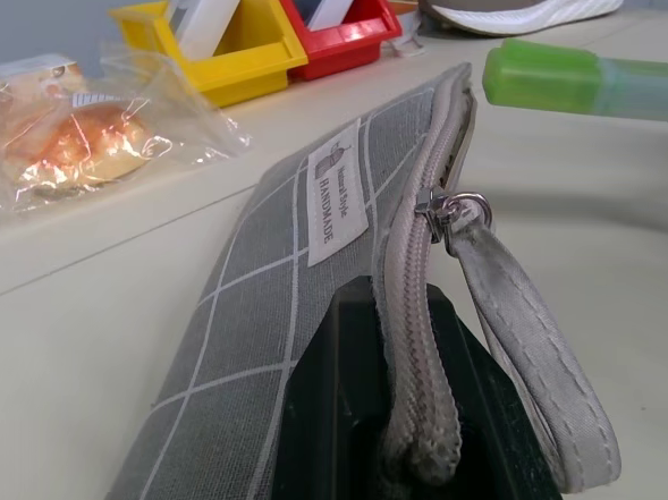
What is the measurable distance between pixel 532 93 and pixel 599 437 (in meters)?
0.128

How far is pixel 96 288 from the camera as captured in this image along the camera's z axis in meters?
0.205

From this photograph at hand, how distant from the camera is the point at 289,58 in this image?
0.404m

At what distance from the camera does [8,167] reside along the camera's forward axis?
0.283 meters

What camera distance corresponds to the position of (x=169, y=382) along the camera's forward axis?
147 millimetres

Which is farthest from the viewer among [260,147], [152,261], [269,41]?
[269,41]

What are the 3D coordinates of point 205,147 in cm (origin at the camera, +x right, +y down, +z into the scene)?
(-9.0, -7.2, 31.7)

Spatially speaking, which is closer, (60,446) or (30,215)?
(60,446)

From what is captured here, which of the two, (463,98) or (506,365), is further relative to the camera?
(463,98)

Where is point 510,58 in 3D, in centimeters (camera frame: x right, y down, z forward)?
(6.3, -6.9, 15.9)

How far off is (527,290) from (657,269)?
129 millimetres

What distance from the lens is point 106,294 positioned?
0.201 m

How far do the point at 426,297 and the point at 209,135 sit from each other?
0.283m

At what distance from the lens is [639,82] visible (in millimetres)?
151

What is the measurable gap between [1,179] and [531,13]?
55.3cm

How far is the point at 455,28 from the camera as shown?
587 mm

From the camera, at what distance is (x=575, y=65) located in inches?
6.13

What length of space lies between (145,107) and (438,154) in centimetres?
27.1

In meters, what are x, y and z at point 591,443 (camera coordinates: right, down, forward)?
(0.041, 0.031, 0.069)

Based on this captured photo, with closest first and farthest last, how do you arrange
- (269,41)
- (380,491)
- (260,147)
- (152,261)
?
(380,491), (152,261), (260,147), (269,41)

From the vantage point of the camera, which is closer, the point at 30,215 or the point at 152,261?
the point at 152,261

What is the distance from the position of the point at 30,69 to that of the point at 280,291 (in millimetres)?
326

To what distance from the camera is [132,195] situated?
0.931ft
